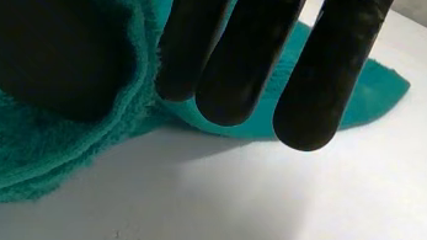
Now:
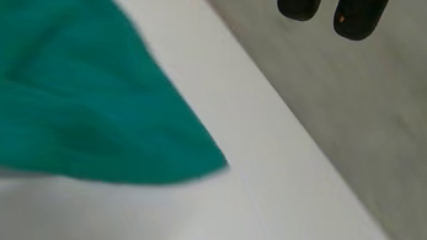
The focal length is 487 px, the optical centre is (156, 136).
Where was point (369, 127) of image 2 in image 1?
out of view
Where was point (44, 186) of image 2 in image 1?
[251, 163]
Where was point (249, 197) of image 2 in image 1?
out of view
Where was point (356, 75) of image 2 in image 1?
out of view
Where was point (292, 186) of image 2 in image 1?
out of view
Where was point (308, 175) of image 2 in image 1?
out of view
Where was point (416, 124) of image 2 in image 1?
out of view
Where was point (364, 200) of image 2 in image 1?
out of view
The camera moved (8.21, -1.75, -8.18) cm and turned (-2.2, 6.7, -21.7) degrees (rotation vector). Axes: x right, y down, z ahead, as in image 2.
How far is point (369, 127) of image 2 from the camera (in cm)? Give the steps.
In image 1: out of view, so can't triangulate
Estimated depth ≈ 65.7 cm
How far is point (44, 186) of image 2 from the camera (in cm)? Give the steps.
In image 1: (251, 163)
Lens distortion: small
Corrected for the turn = (251, 163) rotated by (2.2, -6.7, 21.7) degrees = (181, 167)
Parallax in x = 181 - 44 = 137 px
Pixels from centre = 181 - 156 = 25 px
Depth = (focal length · move right - pixels from centre · move ahead) / parallax = (487 · 8.21 - 25 · (-8.18)) / 137 = (3998.27 - (-204.5)) / 137 = 4202.77 / 137 = 30.7 cm
